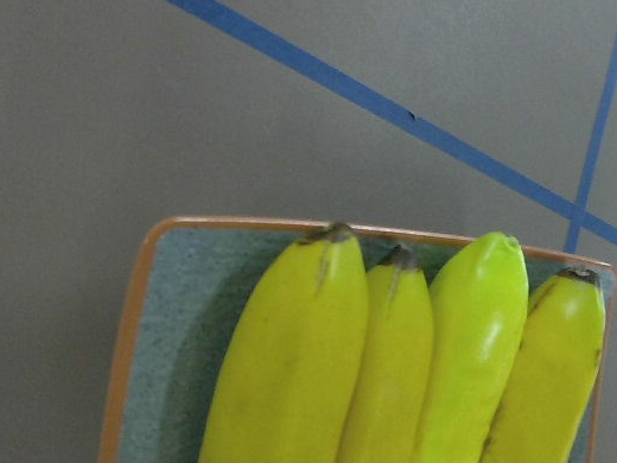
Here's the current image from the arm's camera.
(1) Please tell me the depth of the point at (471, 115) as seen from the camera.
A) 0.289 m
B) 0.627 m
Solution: A
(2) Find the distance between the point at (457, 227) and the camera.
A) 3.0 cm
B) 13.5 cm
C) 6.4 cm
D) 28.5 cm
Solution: D
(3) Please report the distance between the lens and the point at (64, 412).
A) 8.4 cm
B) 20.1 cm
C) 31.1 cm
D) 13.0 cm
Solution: B
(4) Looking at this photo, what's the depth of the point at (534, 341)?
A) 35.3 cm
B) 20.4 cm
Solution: B
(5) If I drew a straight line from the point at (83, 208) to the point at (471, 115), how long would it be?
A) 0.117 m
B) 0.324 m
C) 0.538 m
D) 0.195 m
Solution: D
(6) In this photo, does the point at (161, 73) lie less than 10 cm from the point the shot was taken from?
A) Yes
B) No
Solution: B
